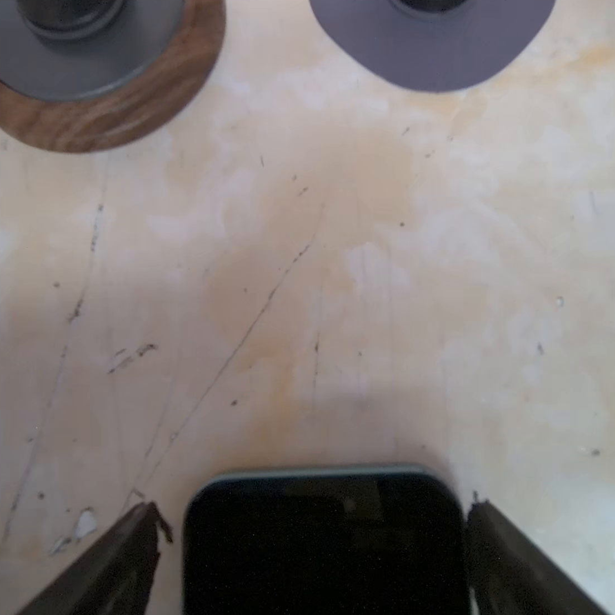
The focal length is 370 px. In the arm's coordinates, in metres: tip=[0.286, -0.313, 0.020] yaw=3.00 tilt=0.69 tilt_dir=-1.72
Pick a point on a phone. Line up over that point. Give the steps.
Phone: pixel (324, 560)
Spot straight below the gripper: (308, 518)
Gap right in the image ≈ 0.004 m
Gap up in the image ≈ -0.009 m
Image right, in the arm's axes = (cos(yaw), sin(yaw)) = (cos(3.00), sin(3.00)) = (-0.990, 0.141)
Image up, in the arm's axes = (-sin(yaw), cos(yaw)) = (-0.141, -0.990)
Move = gap right × image right + gap up × image up = 0.004 × (-0.990, 0.141) + (-0.009) × (-0.141, -0.990) = (-0.003, 0.009) m
New position = tip + move = (0.286, -0.313) + (-0.003, 0.009) = (0.283, -0.304) m
Length of the move = √((-0.003)² + 0.009²) = 0.009 m
Lined up already (within 0.02 m)? 0.009 < 0.02, so yes
